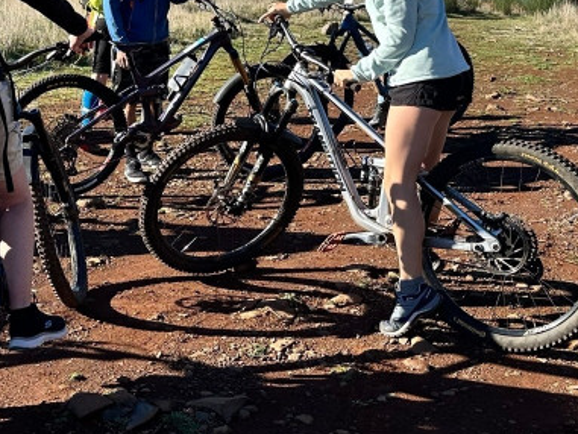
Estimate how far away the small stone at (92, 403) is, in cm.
324.8
